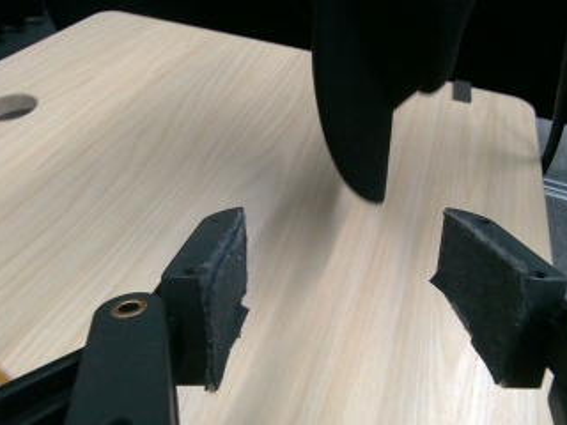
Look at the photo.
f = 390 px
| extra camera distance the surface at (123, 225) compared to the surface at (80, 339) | 0.061m |
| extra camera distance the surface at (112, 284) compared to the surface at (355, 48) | 0.103m |
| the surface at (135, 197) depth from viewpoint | 0.324m |
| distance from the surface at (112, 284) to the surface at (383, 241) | 0.197m |
